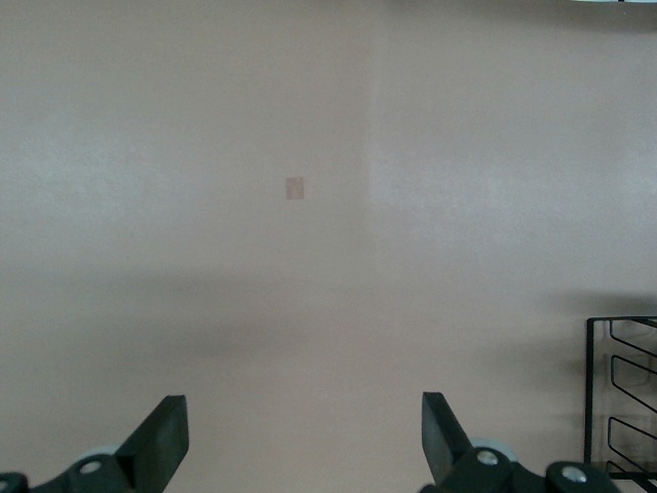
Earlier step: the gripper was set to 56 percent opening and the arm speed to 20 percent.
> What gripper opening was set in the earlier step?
The gripper was set to 56 percent opening.
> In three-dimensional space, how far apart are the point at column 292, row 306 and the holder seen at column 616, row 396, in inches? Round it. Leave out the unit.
19
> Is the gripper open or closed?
The gripper is open, with a wide gap between its two fingers.
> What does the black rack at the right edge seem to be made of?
Black metal wire
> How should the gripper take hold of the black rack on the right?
Gently, by its outer frame
